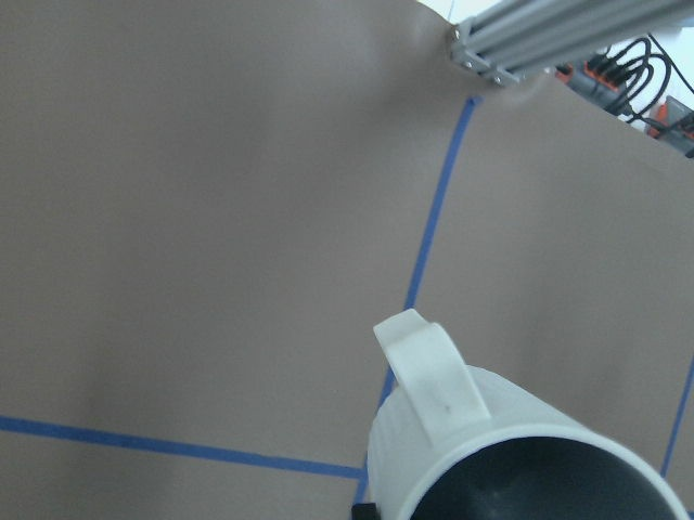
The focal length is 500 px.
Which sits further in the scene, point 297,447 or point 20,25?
point 297,447

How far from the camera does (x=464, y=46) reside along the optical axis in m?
0.44

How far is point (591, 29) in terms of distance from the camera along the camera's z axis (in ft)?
1.21

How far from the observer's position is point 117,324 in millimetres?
366

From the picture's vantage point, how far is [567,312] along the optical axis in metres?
0.51

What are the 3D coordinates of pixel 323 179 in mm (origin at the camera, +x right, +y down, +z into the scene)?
(-20, -69, 413)

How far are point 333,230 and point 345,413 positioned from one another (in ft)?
0.51

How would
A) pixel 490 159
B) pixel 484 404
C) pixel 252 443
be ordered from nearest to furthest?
pixel 484 404
pixel 252 443
pixel 490 159

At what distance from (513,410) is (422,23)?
37.8 cm

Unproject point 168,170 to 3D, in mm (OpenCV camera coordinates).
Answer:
(-132, -68, 372)

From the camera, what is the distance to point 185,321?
382mm

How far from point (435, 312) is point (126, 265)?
0.850ft

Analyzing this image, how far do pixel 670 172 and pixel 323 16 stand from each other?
40.8cm

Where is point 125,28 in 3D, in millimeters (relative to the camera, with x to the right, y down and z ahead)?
(-157, -166, 356)

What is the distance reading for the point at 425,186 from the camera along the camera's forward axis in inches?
17.51

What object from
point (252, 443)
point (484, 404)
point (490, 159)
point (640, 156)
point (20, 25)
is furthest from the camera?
point (640, 156)

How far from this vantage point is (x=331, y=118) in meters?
0.41

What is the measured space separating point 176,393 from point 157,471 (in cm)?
6.0

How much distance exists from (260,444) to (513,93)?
38.2 centimetres

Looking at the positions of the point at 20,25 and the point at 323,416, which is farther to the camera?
the point at 323,416

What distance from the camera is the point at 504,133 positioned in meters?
0.47

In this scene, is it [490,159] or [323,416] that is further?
[490,159]

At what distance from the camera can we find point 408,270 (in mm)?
443
